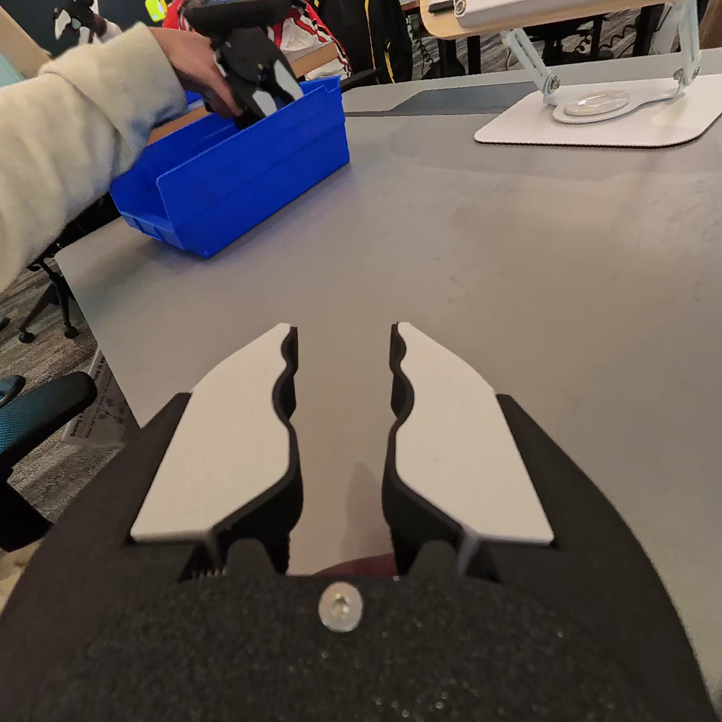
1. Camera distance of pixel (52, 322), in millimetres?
2191
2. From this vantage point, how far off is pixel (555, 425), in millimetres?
192
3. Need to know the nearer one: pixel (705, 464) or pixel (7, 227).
pixel (705, 464)
